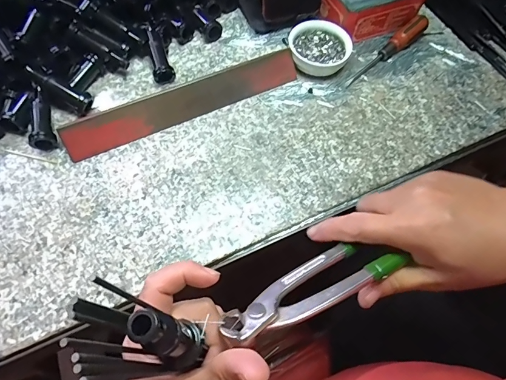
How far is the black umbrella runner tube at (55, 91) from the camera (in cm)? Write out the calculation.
Edge pixels: (25, 70), (93, 101)
Physical size ≈ 7.6 cm
Apparent size = sqrt((93 - 25)^2 + (101 - 70)^2) = 75 px
Focal length ≈ 360 px
Depth = focal length * physical size / apparent size = 360 * 7.6 / 75 = 36.5 cm
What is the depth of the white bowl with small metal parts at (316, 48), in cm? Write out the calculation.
Edge pixels: (288, 45), (353, 45)
Physical size ≈ 7.7 cm
Apparent size = 353 - 288 = 65 px
Depth = focal length * physical size / apparent size = 360 * 7.7 / 65 = 42.6 cm
